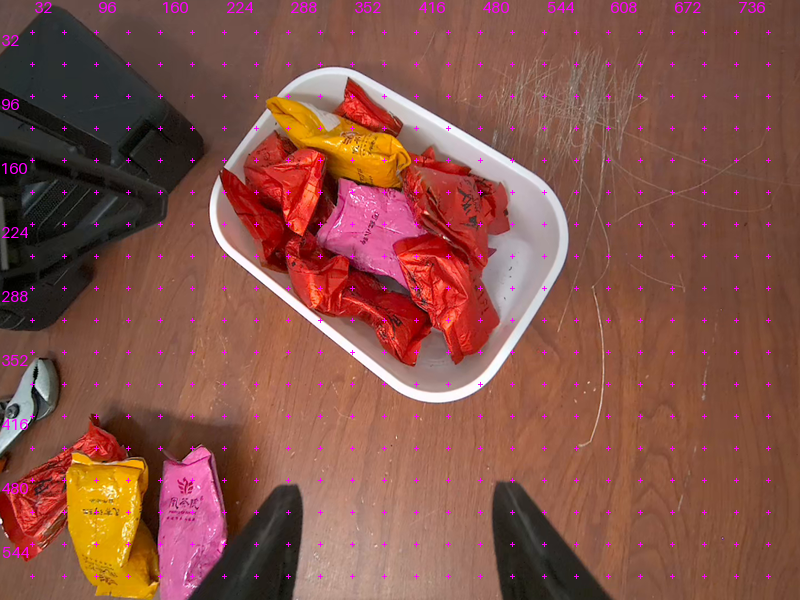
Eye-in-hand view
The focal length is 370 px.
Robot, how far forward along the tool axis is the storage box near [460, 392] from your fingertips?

116 millimetres

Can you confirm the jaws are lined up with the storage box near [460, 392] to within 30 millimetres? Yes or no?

no

